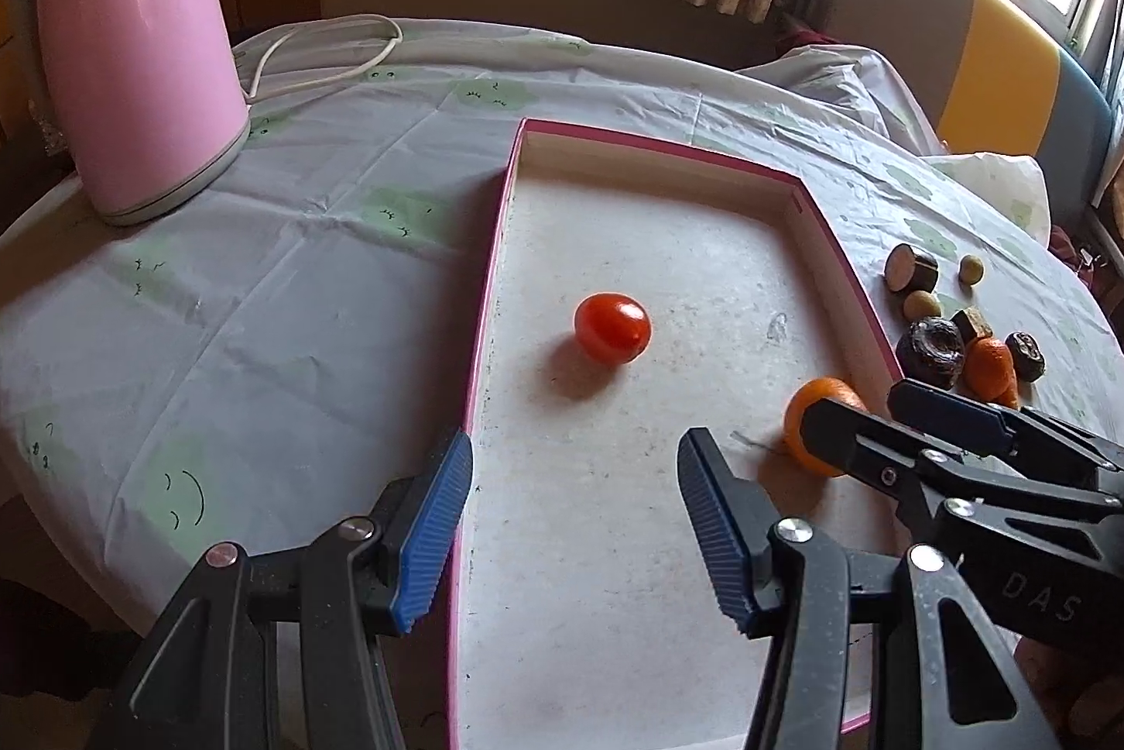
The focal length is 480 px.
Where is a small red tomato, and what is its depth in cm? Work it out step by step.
Position in the image: (612, 326)
Opposite edges: (574, 329), (651, 329)
Apparent span = 651 − 574 = 77 px
Physical span ≈ 3.0 cm
Depth = focal length × physical span ÷ apparent span = 480 × 3.0 ÷ 77 = 18.7 cm
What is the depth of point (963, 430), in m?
0.131
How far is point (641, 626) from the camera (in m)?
0.130
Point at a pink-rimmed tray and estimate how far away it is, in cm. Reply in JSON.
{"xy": [594, 651], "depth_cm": 12.3}
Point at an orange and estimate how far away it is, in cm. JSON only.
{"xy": [823, 383], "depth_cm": 17.1}
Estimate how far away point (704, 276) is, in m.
0.242
